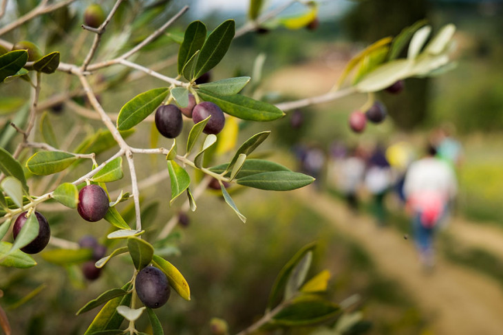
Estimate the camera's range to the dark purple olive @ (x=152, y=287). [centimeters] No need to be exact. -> 27 cm
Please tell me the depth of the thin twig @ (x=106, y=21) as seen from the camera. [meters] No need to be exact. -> 0.28 m
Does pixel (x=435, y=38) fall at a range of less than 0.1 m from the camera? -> no
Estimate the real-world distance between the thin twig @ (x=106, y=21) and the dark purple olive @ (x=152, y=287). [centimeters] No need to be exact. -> 13 cm
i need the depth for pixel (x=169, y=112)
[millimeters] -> 277 mm
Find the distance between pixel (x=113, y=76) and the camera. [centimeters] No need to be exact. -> 37 cm
